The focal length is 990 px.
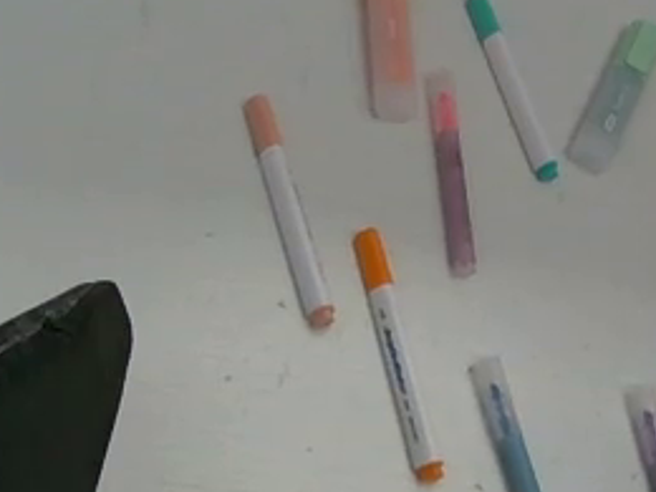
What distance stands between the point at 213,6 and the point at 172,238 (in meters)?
0.14

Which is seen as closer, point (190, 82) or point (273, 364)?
point (273, 364)

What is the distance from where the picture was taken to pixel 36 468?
0.399 feet

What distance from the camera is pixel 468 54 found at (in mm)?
558

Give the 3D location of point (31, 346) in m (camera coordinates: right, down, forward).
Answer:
(-0.034, 0.012, 0.119)

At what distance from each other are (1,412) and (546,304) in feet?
1.37

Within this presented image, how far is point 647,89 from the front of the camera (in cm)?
58.3

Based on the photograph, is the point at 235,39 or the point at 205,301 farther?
the point at 235,39

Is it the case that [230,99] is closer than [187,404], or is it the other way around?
[187,404]

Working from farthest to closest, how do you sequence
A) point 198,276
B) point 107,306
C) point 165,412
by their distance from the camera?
point 198,276
point 165,412
point 107,306

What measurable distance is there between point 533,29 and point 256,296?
0.809 feet

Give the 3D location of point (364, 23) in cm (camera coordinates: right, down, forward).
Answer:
(2.1, -12.4, 54.8)

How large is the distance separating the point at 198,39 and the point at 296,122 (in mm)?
67

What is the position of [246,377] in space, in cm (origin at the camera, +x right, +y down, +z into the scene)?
(-3.5, 5.8, 44.7)

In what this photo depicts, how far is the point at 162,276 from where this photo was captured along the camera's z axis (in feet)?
1.50

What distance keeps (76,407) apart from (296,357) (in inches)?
12.81

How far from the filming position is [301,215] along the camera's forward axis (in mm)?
478

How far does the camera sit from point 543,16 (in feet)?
1.93

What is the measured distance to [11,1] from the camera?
1.632ft

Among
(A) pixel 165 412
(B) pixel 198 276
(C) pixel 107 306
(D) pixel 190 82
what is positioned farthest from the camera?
(D) pixel 190 82

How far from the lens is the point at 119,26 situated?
19.99 inches

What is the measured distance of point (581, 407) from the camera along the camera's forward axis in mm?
482

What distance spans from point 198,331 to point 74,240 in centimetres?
6.8
